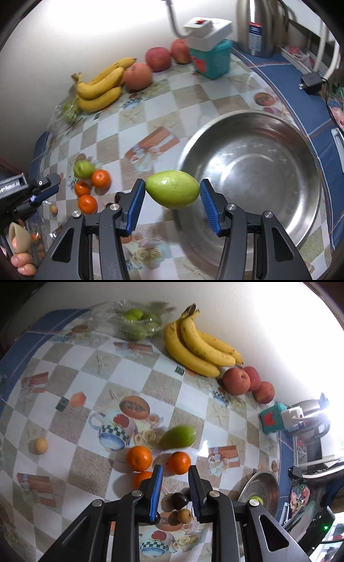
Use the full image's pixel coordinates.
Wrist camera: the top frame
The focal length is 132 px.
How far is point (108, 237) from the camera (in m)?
0.049
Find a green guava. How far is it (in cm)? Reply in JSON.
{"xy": [173, 189], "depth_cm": 11.1}
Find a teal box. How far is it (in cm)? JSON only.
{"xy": [211, 62], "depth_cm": 22.0}
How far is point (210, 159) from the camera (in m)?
0.191
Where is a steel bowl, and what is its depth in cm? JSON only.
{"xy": [247, 172], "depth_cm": 17.0}
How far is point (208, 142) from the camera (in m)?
0.186
